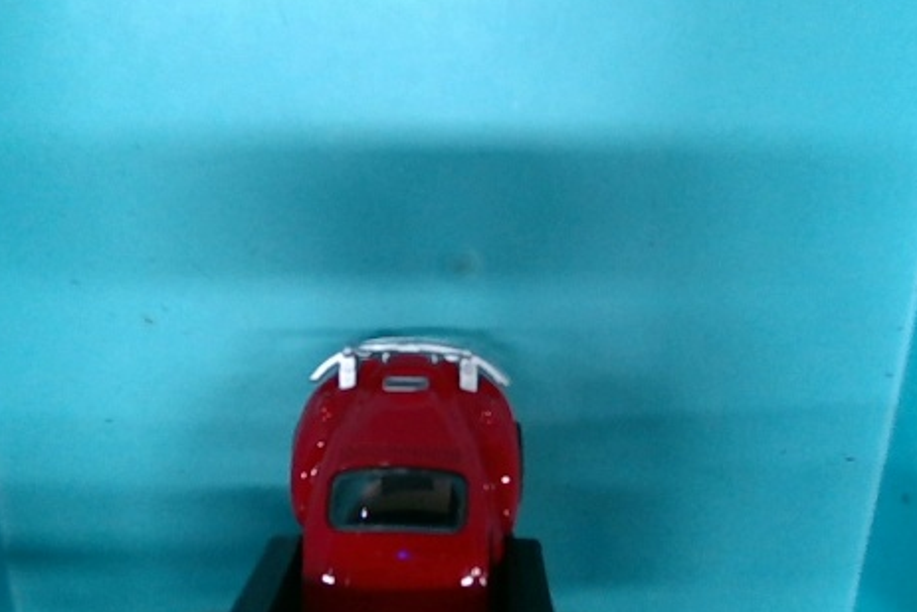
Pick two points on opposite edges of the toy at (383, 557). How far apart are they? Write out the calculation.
True size ≈ 3.5 cm
Edge pixels: (302, 557), (500, 557)
Size in the image = 500 − 302 = 198 px
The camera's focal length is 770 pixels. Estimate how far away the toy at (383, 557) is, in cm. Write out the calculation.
Depth = focal length × true size / size in the image = 770 × 3.5 / 198 = 13.6 cm
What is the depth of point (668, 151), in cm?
16.6
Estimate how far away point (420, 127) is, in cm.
16.0
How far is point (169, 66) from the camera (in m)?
0.15
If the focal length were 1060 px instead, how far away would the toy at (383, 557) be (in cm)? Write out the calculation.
Depth = focal length × true size / size in the image = 1060 × 3.5 / 198 = 18.7 cm
